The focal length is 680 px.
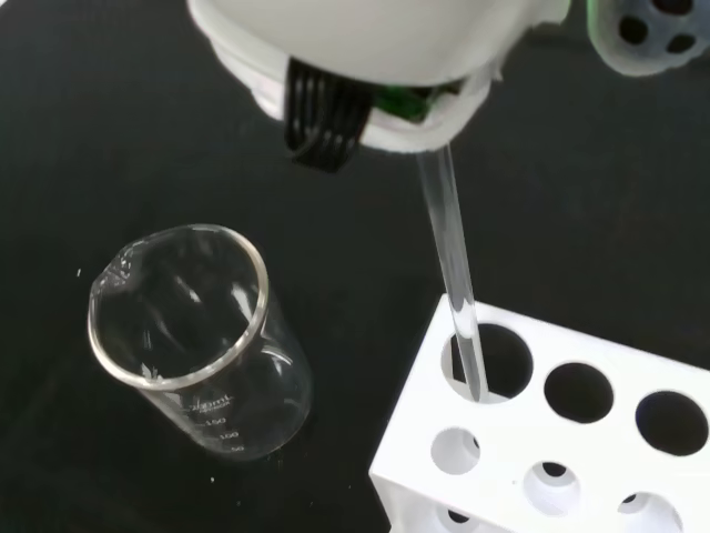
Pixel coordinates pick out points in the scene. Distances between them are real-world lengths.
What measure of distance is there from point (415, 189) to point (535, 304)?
0.096 meters

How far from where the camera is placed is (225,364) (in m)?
0.233

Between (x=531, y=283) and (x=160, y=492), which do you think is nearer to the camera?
(x=160, y=492)

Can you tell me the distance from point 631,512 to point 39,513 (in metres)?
0.260

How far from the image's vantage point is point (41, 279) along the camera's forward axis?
38.8 centimetres

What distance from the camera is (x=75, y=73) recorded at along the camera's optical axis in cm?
48.0

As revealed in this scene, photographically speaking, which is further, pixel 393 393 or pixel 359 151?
pixel 359 151

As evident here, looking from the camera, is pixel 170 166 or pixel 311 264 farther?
pixel 170 166

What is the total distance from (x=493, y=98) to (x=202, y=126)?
182 millimetres

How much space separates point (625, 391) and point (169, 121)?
0.332 m

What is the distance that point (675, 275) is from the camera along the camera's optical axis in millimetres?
328

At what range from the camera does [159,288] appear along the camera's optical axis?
0.915ft

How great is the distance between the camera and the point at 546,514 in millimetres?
201

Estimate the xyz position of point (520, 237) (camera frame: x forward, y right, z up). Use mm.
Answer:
(353, 85, 16)

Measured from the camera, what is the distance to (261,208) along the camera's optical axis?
15.38 inches

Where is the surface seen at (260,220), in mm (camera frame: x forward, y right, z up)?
(386, -56, 27)

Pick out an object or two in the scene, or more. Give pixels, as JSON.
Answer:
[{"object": "glass rod", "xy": [453, 278]}]

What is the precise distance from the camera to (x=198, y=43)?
47.6 cm
